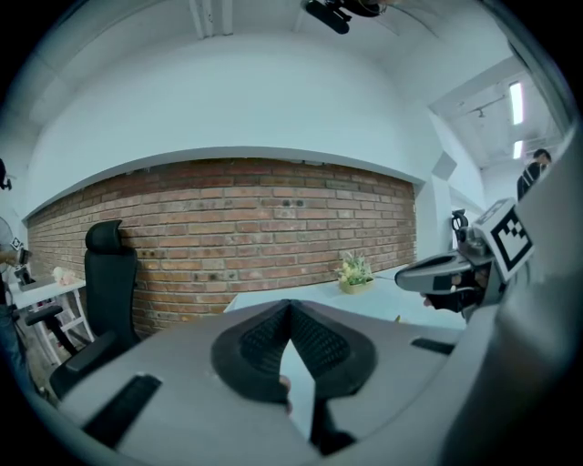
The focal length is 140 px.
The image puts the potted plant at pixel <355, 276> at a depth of 0.59 m.
